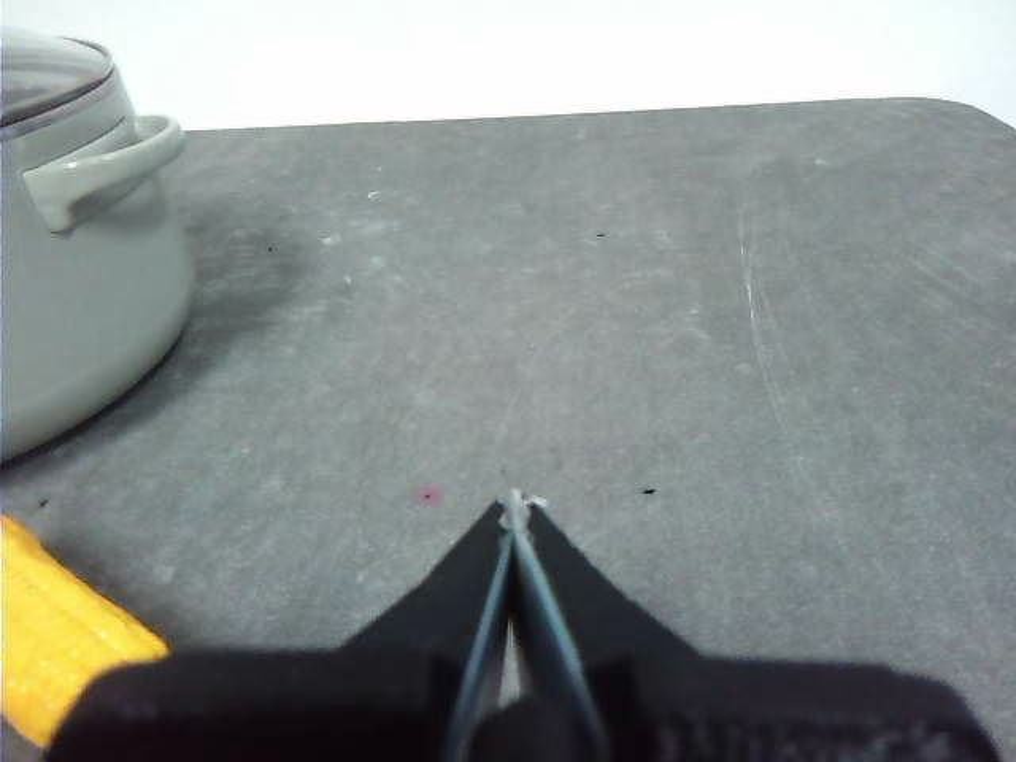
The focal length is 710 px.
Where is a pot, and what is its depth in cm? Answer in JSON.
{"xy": [97, 262], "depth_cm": 30.1}
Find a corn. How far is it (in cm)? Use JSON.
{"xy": [65, 634], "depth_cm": 20.2}
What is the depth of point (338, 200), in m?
0.55
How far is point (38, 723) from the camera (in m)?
0.19
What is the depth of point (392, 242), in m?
0.49
